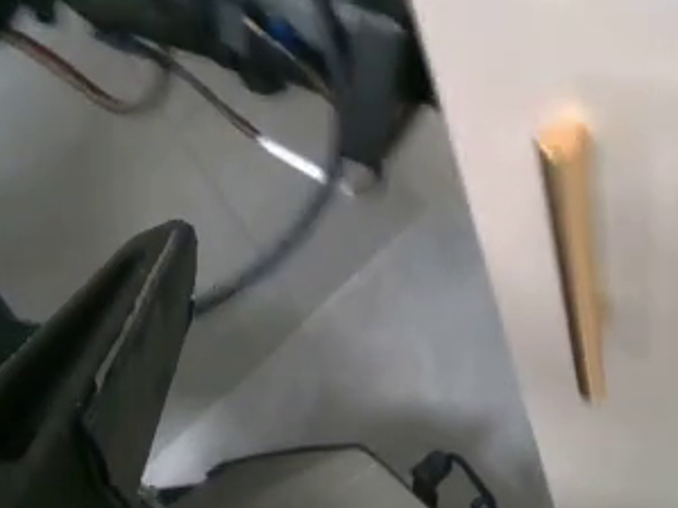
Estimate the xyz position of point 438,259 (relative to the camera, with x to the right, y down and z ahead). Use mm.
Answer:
(142, 8, 1025)

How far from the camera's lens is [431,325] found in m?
0.981

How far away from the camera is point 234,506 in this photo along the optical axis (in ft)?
2.351

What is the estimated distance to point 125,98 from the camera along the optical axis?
769mm

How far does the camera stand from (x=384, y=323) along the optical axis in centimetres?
101.8

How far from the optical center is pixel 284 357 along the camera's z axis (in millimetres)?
1074

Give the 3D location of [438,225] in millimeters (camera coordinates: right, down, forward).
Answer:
(146, -40, 1052)

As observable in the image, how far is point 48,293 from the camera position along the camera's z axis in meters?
0.836

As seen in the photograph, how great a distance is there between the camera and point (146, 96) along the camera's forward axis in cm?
78.1

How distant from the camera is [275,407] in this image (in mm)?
1044

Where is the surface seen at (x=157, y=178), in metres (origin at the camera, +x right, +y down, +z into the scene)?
(-0.193, -0.082, 0.833)

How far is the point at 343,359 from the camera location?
3.360 ft
